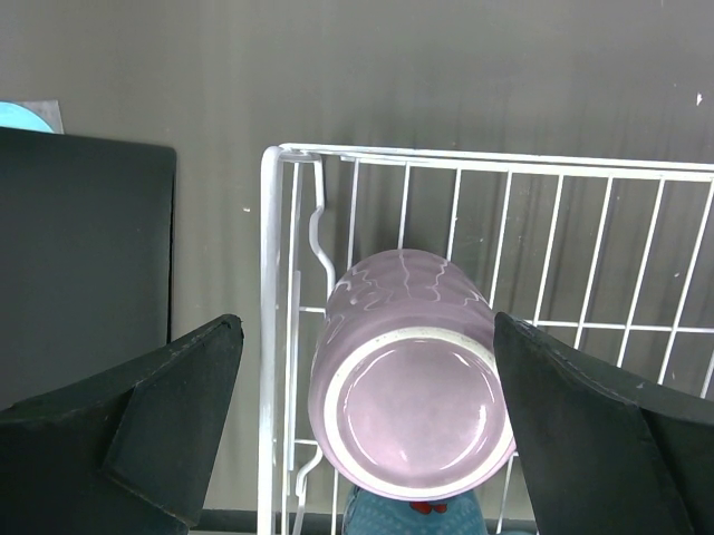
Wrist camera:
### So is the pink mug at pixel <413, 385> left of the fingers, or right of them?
Looks like right.

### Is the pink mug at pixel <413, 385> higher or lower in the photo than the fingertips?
In the photo, the pink mug at pixel <413, 385> appears lower than the fingertips.

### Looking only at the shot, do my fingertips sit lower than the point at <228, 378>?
No.

